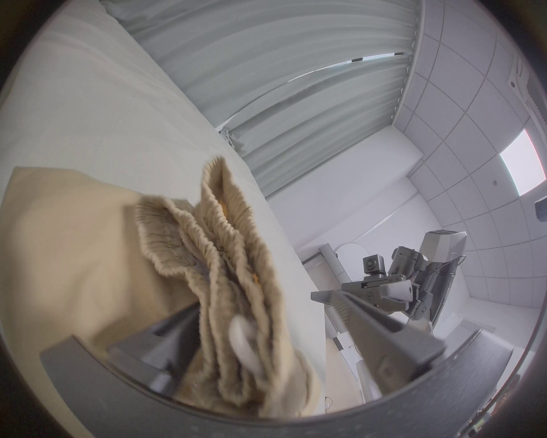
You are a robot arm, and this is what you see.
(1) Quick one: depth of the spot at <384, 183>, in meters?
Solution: 1.861 meters
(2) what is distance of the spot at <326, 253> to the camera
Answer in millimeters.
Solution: 2187 millimeters
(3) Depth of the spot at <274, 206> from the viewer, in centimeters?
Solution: 216.8 centimeters
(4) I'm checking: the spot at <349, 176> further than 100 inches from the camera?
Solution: no
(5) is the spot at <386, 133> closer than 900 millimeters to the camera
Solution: no
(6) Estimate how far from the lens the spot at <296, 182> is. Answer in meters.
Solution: 2.152 meters
